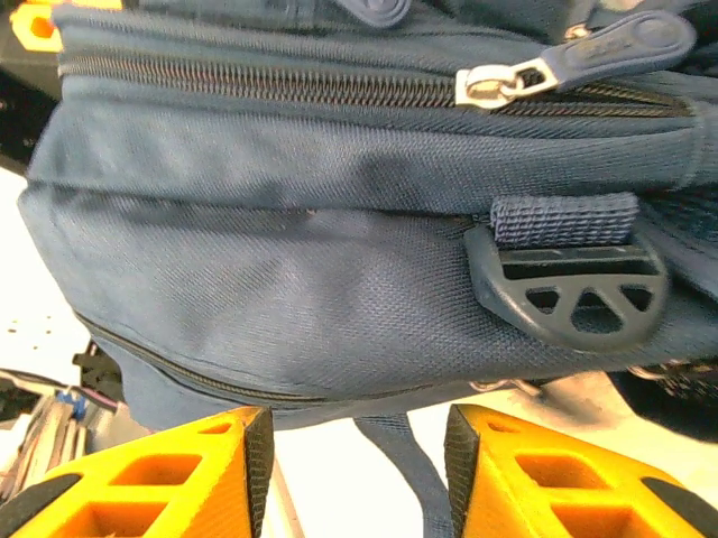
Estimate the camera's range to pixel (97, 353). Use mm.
446 mm

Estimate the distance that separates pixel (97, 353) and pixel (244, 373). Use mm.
426 mm

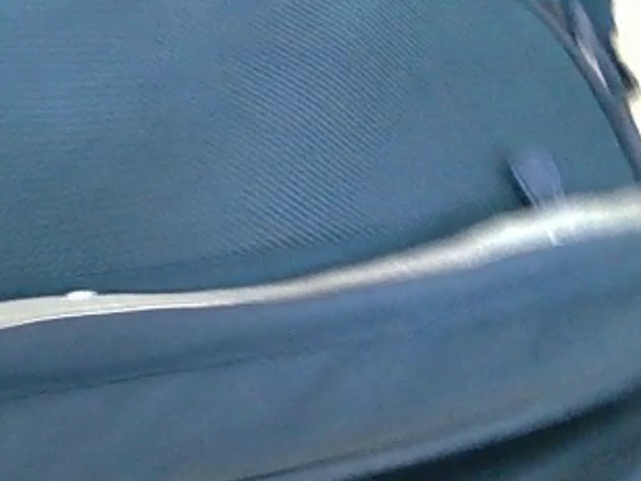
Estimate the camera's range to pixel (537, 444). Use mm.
221 mm

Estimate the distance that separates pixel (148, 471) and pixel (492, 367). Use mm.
92 mm

